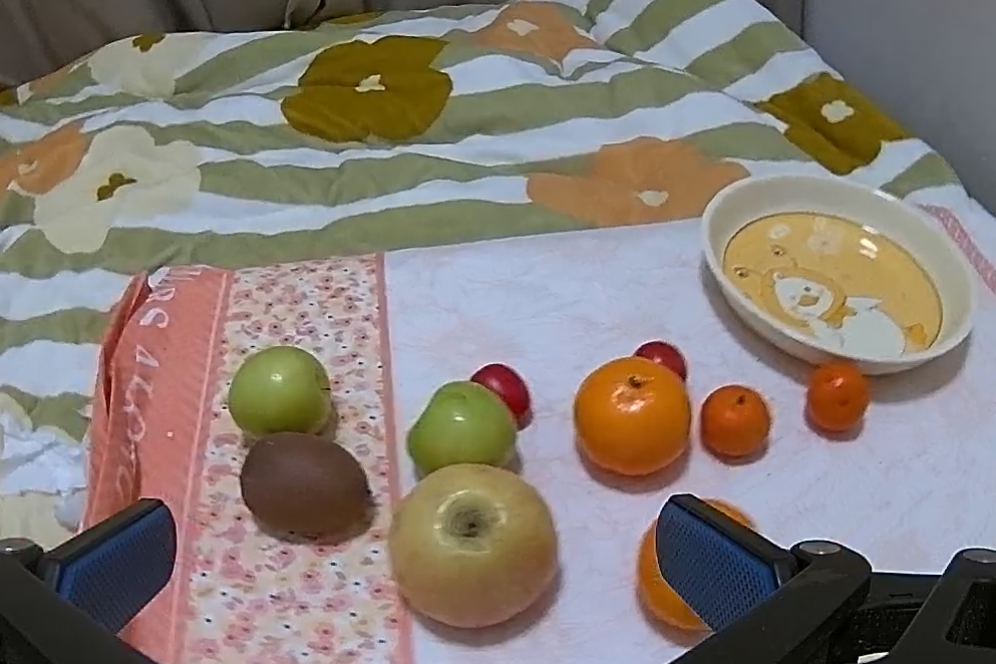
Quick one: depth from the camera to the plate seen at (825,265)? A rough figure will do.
About 0.47 meters
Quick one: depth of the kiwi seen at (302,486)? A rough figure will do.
About 0.35 meters
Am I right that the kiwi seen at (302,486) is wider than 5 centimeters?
Yes
